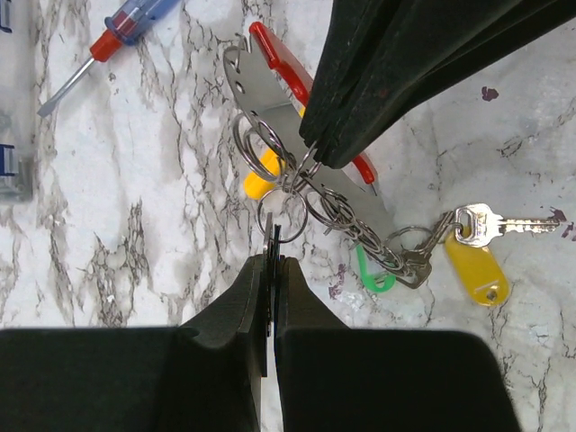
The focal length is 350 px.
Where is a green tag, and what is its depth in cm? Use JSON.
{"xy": [374, 278], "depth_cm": 22.9}
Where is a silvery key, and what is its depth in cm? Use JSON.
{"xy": [490, 225], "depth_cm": 20.7}
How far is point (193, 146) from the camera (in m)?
0.267
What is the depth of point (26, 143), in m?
0.317
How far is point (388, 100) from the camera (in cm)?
8.0
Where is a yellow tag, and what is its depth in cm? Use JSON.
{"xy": [477, 270], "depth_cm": 20.8}
